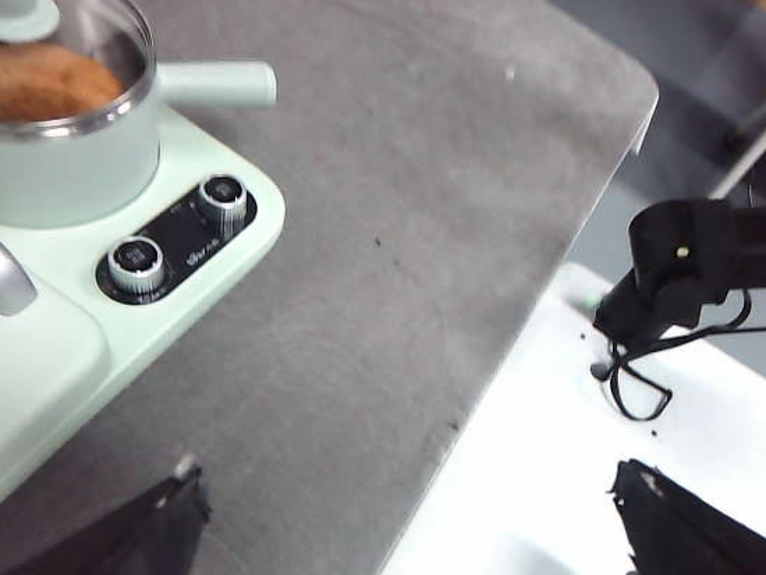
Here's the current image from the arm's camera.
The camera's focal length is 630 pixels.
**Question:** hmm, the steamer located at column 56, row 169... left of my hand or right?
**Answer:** left

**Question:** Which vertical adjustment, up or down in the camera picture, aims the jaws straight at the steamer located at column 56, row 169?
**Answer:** up

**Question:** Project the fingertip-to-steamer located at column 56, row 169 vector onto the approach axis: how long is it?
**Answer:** 11.3 inches

